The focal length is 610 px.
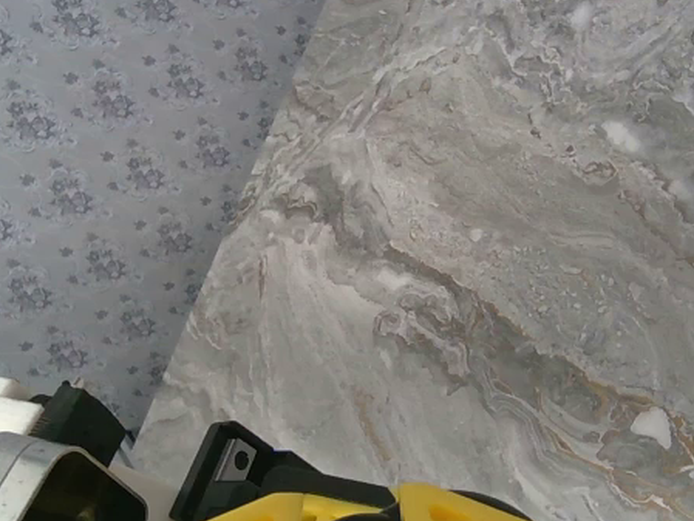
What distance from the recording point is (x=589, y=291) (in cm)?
36.2

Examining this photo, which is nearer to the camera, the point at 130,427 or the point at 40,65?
the point at 40,65

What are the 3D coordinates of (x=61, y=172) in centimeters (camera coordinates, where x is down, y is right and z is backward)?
(-9.5, -30.9, -65.3)

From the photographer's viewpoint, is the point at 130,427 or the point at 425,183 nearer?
the point at 425,183

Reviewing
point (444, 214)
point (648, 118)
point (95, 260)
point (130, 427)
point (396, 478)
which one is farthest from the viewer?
point (130, 427)

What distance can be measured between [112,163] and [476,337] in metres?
0.475

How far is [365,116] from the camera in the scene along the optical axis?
1.931 feet

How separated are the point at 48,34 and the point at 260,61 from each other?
242mm

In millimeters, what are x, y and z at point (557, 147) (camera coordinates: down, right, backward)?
(-77, 143, -415)

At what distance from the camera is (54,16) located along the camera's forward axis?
617 mm

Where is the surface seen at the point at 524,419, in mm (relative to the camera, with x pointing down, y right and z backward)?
(97, 108, -364)

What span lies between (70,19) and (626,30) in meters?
0.527

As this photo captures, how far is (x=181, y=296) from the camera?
769 millimetres

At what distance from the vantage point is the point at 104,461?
15.2 centimetres

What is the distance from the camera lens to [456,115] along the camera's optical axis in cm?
49.7

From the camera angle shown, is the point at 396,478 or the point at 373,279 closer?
the point at 396,478

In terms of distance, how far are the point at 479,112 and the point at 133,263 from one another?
0.451m

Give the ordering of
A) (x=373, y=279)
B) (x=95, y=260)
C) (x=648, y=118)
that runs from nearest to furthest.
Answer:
(x=648, y=118) → (x=373, y=279) → (x=95, y=260)

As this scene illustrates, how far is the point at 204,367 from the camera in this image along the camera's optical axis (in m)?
0.654

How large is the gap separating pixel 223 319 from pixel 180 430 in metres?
0.130

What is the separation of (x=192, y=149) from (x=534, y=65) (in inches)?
16.89

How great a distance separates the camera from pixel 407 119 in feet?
1.778

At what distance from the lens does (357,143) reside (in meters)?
0.586
